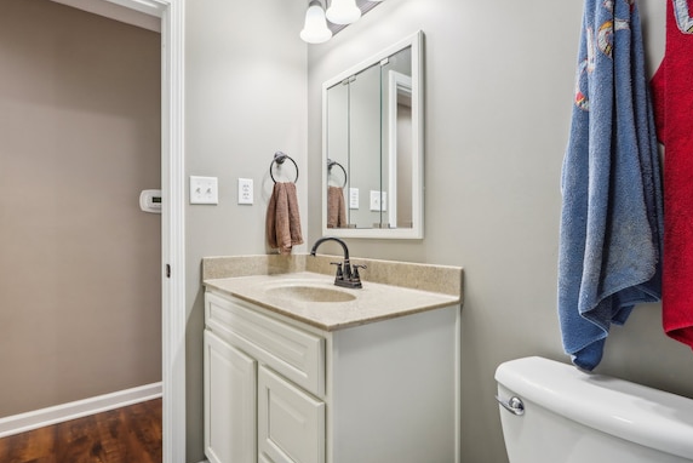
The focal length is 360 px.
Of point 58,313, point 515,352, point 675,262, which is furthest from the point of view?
point 58,313

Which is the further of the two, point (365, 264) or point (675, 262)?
point (365, 264)

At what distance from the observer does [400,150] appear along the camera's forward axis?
1.38 metres

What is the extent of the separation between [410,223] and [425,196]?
11cm

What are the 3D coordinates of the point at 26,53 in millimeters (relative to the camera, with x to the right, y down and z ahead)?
(-1704, -943, 1812)

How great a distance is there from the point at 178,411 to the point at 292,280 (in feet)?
2.32

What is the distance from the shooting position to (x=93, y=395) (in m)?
2.01

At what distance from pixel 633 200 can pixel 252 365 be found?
106 cm

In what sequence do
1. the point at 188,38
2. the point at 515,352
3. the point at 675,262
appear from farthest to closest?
the point at 188,38 > the point at 515,352 > the point at 675,262

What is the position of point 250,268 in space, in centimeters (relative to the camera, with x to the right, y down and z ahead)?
(-46, 17, 166)

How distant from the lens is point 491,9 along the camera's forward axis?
1.09m

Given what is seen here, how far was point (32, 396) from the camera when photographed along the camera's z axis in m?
1.83

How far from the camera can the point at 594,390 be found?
2.47 ft

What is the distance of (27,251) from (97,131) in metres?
0.76

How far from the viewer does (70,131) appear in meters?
1.95

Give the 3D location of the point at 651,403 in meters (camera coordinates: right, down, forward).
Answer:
(0.57, 0.32, 0.69)

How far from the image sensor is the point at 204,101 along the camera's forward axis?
5.02 feet

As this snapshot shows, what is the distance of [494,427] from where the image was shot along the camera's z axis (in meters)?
1.07

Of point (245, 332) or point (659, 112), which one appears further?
point (245, 332)

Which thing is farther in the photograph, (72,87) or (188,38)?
(72,87)

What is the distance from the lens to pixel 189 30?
1.50m

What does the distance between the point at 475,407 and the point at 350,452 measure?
459mm

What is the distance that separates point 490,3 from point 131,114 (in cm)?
205
